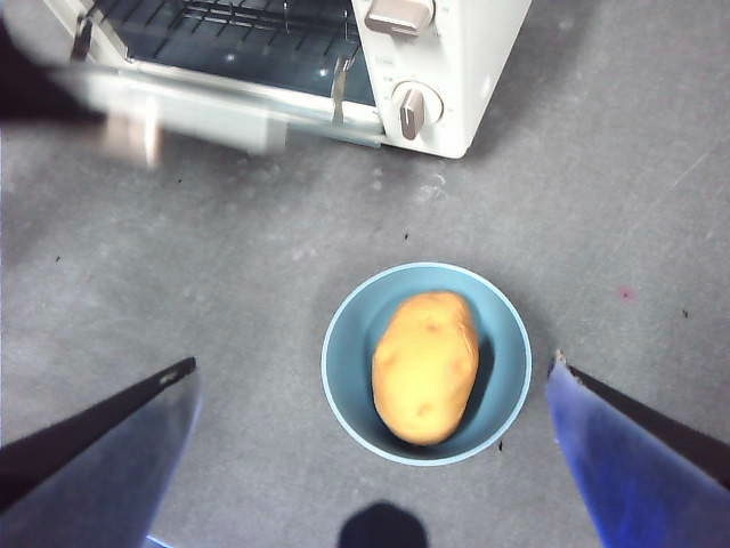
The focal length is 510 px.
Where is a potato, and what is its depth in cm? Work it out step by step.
Pixel: (427, 367)
Edges: (425, 292), (425, 444)
Span in pixels = 444 - 292 = 152 px
Real span ≈ 9.1 cm
Distance from the camera = focal length * real span / span in pixels = 510 * 9.1 / 152 = 30.5 cm
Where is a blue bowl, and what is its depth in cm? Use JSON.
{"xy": [347, 378], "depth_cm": 32.0}
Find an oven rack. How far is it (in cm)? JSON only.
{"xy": [262, 22], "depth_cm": 49.0}
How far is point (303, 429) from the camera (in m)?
0.347
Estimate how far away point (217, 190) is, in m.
0.450
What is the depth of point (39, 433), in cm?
7.8
